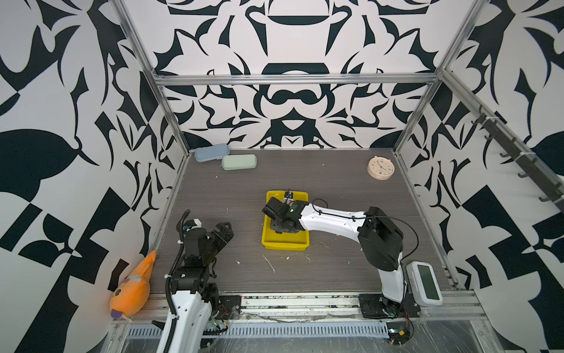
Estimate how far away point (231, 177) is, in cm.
112.5
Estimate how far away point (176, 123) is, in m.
1.129
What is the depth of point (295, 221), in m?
0.636
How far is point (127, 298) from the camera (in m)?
0.696
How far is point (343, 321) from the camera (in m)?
0.729
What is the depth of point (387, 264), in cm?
49.9
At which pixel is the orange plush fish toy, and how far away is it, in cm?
(128, 298), 69.6 cm
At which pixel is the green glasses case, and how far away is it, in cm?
(233, 161), 114.3 cm
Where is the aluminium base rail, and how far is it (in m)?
(255, 307), 0.765 m
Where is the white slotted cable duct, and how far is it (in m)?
(350, 331), 0.714 m
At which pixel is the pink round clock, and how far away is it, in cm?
(379, 168), 112.1 cm
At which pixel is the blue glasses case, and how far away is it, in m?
(207, 153), 1.190 m
